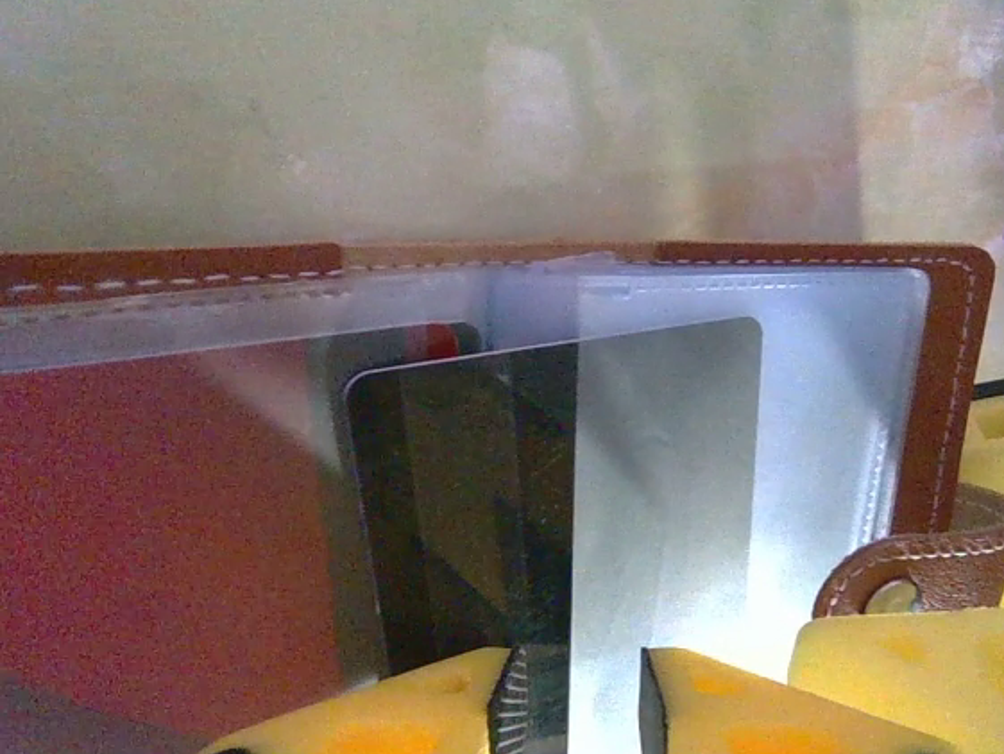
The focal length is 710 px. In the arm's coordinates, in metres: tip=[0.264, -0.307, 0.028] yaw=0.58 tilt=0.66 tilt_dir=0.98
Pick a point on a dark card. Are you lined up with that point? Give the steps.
Dark card: at (536, 511)
Spot straight below the gripper: (550, 613)
Error right in the image ≈ -0.002 m
Error up in the image ≈ 0.017 m
Image right, in the arm's axes = (cos(yaw), sin(yaw)) = (cos(0.58), sin(0.58)) = (0.836, 0.548)
Image up, in the arm's axes = (-sin(yaw), cos(yaw)) = (-0.548, 0.836)
Move = error right × image right + error up × image up = -0.002 × (0.836, 0.548) + 0.017 × (-0.548, 0.836) = (-0.011, 0.013) m
Target = tip + move = (0.264, -0.307) + (-0.011, 0.013) = (0.253, -0.294) m
Length of the move = √((-0.011)² + 0.013²) = 0.017 m
Lined up (within 0.02 m)? 0.017 < 0.02, so yes
